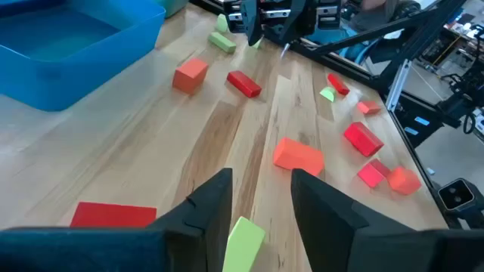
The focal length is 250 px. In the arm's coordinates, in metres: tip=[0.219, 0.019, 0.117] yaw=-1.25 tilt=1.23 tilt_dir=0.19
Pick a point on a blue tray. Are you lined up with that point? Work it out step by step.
Blue tray: pixel (72, 41)
Spot straight below the gripper: below the image
Offset right in the image ≈ -0.235 m
Offset up in the image ≈ 0.296 m
Image right, in the arm's axes = (cos(yaw), sin(yaw)) = (cos(-1.25), sin(-1.25)) = (0.315, -0.949)
Image up, in the arm's axes = (-sin(yaw), cos(yaw)) = (0.949, 0.315)
Move = offset right · image right + offset up · image up = -0.235 · (0.315, -0.949) + 0.296 · (0.949, 0.315) = (0.207, 0.316) m
Goal = tip + move = (0.219, 0.019) + (0.207, 0.316) = (0.426, 0.335) m
Length of the move = √(0.207² + 0.316²) = 0.378 m
Lined up (within 0.02 m)? 0.378 ≥ 0.02, so no
